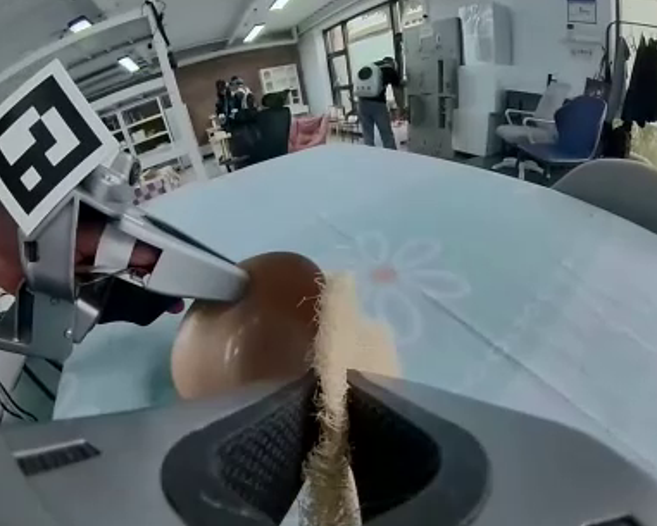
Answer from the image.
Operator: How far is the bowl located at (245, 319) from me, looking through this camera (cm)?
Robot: About 19.3 centimetres
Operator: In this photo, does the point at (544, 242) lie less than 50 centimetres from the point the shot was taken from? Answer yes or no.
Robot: Yes
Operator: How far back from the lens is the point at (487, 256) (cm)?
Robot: About 24.5 centimetres
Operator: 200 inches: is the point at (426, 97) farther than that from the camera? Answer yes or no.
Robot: No
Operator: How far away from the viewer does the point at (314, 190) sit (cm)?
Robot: About 46.0 centimetres
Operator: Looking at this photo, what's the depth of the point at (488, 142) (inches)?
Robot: About 95.8 inches
